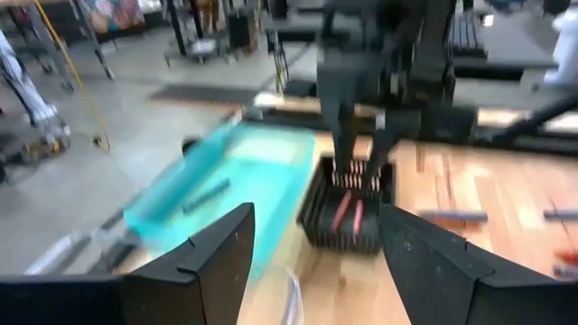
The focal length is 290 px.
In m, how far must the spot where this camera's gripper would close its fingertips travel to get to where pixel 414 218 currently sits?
0.034

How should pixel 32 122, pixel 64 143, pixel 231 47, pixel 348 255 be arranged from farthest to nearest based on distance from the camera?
pixel 231 47
pixel 32 122
pixel 64 143
pixel 348 255

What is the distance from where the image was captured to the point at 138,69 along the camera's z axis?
405.8cm

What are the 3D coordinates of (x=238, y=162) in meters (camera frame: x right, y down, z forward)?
(-0.099, -0.004, 0.550)

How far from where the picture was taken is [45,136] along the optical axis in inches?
100.63

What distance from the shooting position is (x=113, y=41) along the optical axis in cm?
502.2

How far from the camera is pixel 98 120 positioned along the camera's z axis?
2829 millimetres

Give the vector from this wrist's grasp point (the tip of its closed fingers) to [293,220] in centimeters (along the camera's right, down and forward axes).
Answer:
(-0.7, 6.1, 31.3)

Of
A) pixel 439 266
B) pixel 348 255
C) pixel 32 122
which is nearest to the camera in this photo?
pixel 439 266

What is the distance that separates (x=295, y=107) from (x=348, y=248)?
423mm

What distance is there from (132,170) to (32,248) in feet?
2.418

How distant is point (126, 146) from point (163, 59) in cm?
253.2

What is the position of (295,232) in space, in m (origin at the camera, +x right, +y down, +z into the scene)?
(0.006, 0.093, 0.402)

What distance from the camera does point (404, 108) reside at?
25.0cm

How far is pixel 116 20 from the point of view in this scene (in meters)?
4.966

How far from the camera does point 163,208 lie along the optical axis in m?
0.418

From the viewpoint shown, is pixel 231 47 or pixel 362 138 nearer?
pixel 362 138

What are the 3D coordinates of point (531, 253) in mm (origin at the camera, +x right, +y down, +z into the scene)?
(291, 107, 351)

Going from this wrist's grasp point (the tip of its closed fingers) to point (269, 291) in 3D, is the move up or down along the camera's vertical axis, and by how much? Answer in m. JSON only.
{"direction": "down", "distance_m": 0.125}

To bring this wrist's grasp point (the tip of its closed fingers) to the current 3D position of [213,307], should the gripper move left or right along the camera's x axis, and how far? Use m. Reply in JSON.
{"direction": "left", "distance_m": 0.027}

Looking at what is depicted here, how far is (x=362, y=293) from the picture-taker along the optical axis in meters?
0.324

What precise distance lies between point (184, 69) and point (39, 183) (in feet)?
7.898

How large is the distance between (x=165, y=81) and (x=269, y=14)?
3.090 meters

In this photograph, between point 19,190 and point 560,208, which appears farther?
point 19,190

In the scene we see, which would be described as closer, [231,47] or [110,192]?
[110,192]

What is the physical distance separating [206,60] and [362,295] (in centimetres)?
440.7

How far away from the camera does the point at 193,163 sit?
0.478 m
